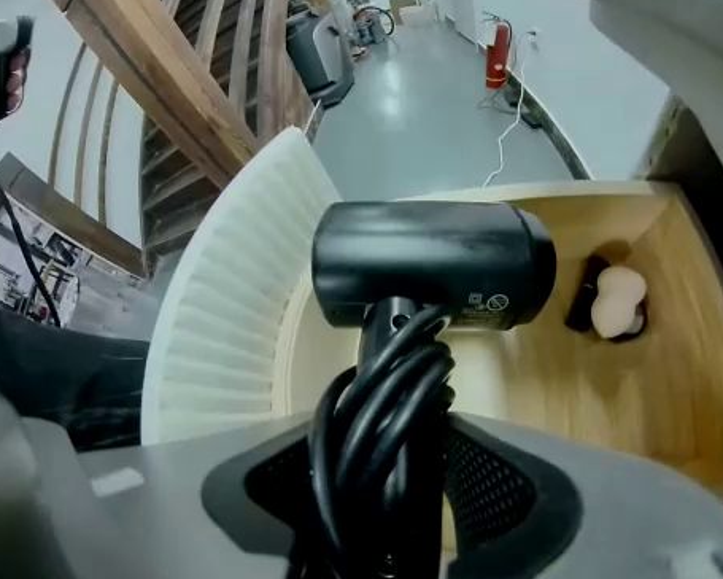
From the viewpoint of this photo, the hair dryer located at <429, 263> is 0.11 meters away.
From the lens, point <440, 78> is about 1.37 meters away.
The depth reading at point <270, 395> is 0.15 meters.
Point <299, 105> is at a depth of 1.32 meters.
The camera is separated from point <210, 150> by 0.64 meters.
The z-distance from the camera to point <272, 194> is 0.14 meters.
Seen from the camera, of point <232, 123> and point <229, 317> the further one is point <232, 123>.
